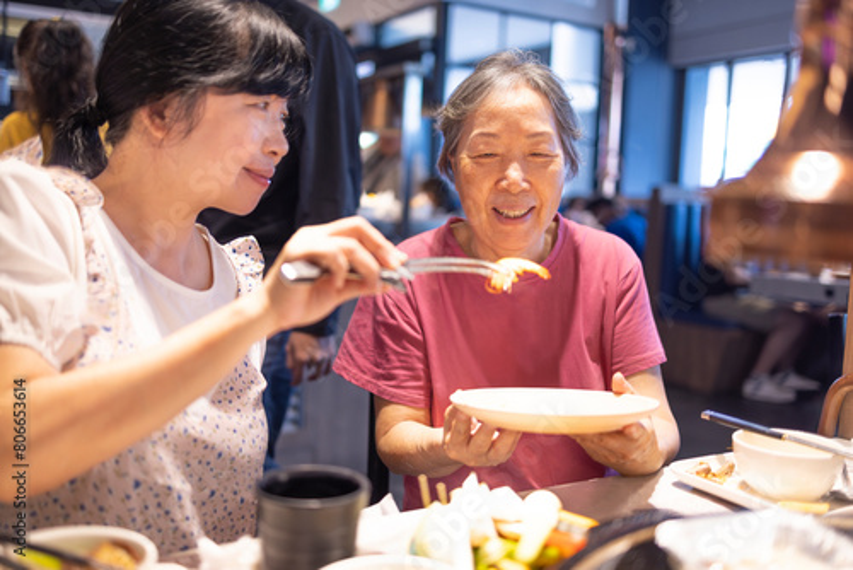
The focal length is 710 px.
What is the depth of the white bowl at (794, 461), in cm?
103.0
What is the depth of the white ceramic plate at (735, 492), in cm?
110.3
